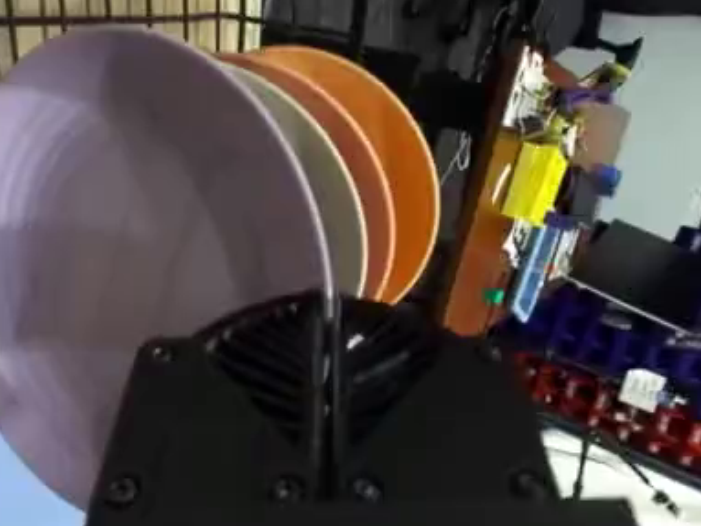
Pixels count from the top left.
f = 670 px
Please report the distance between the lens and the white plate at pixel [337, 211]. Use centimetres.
31.7

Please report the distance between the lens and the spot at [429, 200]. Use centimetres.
37.4

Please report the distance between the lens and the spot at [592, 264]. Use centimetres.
283.6

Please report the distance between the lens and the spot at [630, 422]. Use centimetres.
494.8

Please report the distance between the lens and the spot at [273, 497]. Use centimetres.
12.1

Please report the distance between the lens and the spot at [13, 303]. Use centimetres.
23.4

